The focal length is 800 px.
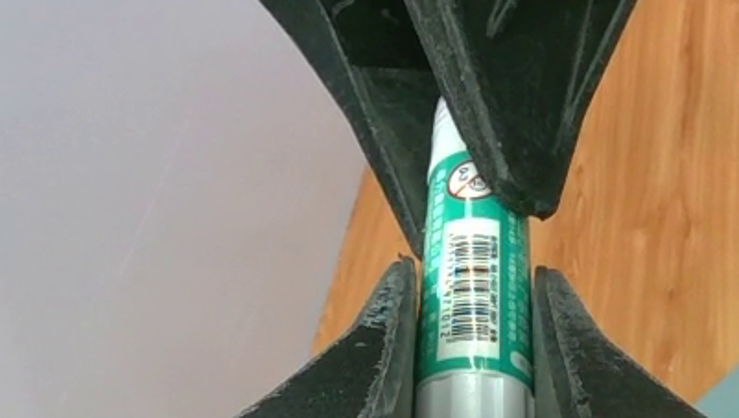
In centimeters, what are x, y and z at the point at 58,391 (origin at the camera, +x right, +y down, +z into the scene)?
(-26.7, 15.8, 74.2)

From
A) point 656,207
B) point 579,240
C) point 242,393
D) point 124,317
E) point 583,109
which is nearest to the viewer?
point 583,109

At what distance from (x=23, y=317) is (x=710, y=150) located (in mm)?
610

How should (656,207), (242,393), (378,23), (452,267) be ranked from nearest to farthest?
(452,267)
(378,23)
(656,207)
(242,393)

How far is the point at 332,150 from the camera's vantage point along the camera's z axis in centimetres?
100.9

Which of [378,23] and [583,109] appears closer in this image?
[583,109]

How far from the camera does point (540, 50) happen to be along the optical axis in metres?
0.158

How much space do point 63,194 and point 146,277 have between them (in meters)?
0.109

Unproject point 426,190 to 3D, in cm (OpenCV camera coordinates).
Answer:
(1.2, -0.4, 16.0)

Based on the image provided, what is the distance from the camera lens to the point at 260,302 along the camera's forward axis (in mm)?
898

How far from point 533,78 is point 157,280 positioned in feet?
2.351

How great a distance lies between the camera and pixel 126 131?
826 millimetres

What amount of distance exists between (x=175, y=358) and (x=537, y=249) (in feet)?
1.213

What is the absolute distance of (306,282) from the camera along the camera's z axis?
946mm

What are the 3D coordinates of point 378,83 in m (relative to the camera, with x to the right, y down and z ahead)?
(0.002, -0.027, 0.172)

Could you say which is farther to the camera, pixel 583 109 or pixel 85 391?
pixel 85 391

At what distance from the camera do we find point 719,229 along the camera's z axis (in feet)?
2.021

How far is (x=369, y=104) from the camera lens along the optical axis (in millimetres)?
168

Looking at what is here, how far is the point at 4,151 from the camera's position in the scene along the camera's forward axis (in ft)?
2.444

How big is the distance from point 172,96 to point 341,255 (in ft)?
0.882

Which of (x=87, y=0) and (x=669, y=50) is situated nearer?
(x=669, y=50)

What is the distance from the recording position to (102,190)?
0.798 meters

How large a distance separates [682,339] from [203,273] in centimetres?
48.9
